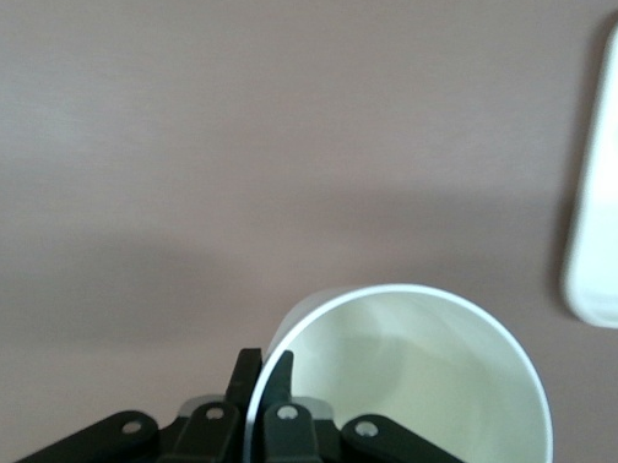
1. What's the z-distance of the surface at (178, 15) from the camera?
About 29.0 cm.
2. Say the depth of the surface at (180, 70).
Approximately 29.4 cm.
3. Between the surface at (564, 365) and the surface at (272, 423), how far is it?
Estimated: 31.0 cm.
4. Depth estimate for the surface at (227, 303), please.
The camera is 31.8 cm from the surface at (227, 303).
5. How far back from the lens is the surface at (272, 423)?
Approximately 11.6 cm.
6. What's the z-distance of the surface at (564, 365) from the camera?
Roughly 35.3 cm.
